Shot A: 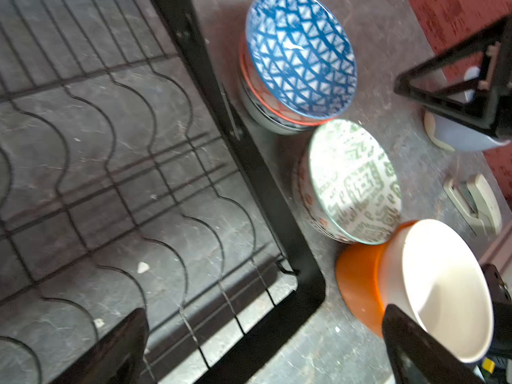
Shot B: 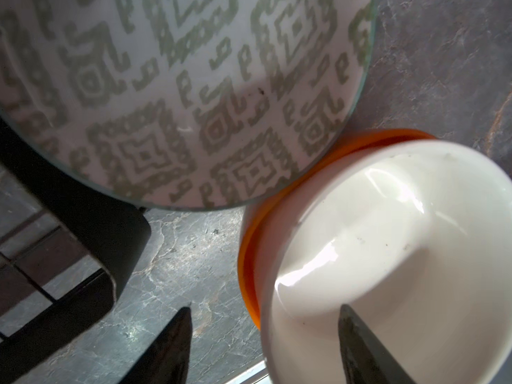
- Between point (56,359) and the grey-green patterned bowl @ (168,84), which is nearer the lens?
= grey-green patterned bowl @ (168,84)
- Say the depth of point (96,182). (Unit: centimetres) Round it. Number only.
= 7
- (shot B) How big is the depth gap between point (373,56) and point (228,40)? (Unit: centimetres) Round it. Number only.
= 4
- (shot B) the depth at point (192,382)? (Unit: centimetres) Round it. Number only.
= 22
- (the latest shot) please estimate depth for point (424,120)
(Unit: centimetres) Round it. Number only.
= 17
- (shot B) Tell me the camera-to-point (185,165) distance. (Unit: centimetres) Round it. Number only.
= 9
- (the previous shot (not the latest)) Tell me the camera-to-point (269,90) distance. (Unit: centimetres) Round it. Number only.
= 19
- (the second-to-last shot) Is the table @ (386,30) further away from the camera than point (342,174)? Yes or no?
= Yes.
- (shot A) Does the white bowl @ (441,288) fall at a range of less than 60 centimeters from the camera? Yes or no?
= Yes.
